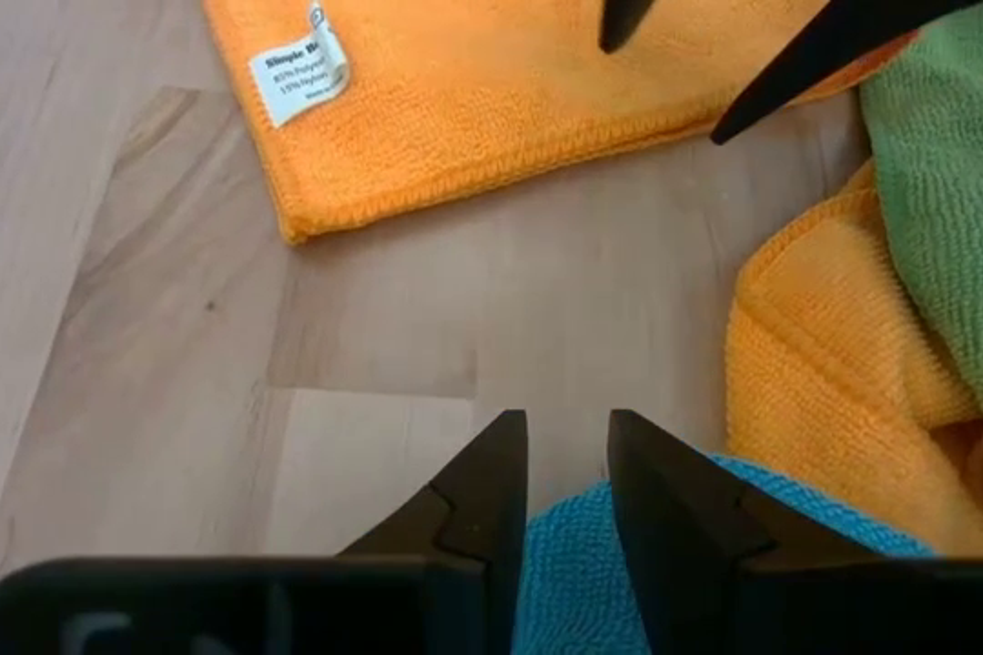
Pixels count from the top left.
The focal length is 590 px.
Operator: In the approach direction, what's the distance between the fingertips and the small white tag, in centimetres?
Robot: 7.0
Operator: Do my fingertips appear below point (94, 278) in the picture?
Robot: yes
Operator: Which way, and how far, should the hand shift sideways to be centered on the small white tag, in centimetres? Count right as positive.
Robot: -6.7
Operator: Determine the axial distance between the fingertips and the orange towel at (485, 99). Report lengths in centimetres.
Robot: 7.5
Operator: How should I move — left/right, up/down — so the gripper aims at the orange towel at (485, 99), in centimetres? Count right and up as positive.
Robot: [-2.0, +5.8]
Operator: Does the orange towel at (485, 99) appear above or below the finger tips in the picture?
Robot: above
